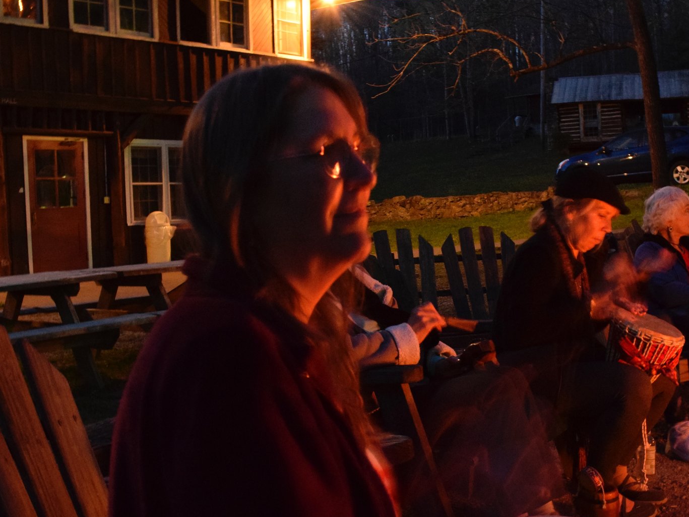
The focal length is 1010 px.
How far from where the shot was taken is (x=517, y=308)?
16.0 ft

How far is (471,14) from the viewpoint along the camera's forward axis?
12.7 meters

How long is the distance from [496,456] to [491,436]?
478mm

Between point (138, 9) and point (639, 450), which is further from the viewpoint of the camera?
point (138, 9)

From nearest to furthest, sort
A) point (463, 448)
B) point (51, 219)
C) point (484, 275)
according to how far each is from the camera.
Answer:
point (463, 448)
point (484, 275)
point (51, 219)

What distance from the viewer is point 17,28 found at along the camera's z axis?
57.1ft

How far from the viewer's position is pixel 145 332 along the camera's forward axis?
33.3 feet

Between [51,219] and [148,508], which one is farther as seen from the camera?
[51,219]

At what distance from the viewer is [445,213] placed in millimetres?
25483

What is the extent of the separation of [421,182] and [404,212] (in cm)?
1713

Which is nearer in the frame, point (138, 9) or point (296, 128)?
point (296, 128)

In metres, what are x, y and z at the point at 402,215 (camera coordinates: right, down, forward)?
(1.49, -1.08, 25.56)

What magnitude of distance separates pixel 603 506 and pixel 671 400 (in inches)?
54.1

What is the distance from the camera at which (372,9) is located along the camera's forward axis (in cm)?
7152

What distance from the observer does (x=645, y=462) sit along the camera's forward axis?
16.4 ft

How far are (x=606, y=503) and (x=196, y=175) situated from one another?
11.5ft

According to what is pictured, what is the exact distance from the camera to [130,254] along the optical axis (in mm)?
19384

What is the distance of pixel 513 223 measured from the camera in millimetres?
20591

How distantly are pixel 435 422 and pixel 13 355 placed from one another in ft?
7.22

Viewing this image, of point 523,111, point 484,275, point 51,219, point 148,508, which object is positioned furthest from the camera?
point 523,111

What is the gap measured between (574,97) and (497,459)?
49091mm

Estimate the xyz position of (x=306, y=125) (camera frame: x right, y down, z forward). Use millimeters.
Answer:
(-57, -204, 1569)

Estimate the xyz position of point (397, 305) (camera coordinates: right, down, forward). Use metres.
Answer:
(0.39, 0.35, 7.48)
